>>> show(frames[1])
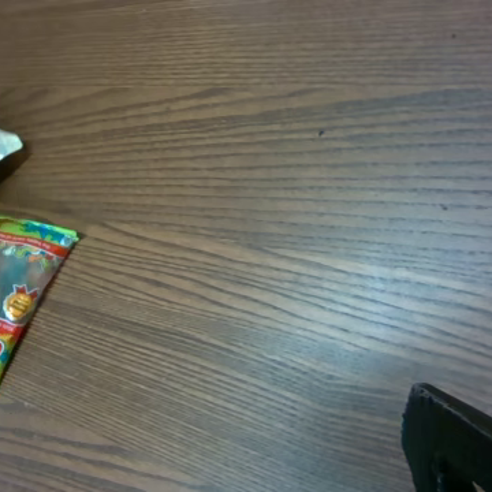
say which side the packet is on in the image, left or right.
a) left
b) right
a)
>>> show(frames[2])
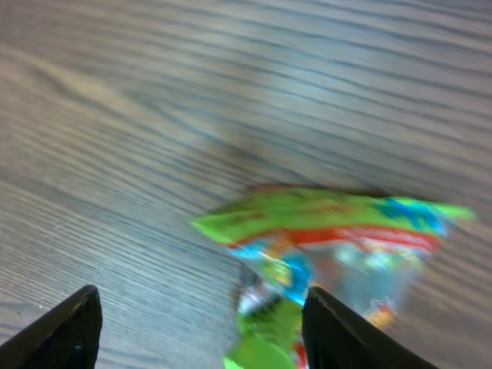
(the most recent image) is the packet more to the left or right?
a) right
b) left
a)
